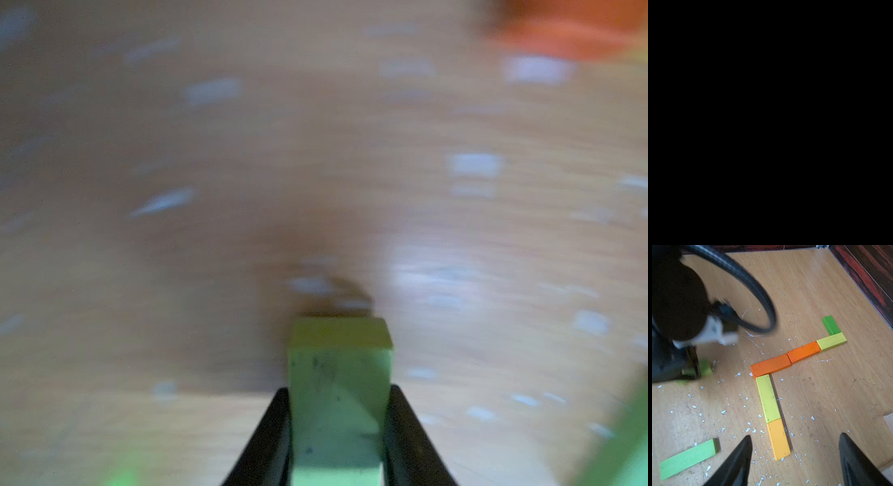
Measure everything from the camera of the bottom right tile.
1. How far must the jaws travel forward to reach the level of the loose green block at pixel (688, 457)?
About 67 millimetres along the axis.
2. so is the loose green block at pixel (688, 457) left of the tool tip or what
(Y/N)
Y
